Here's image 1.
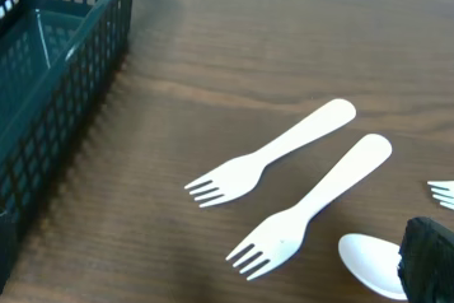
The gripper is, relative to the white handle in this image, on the left.
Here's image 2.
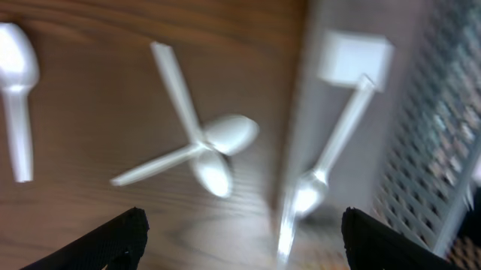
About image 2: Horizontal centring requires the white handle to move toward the right.
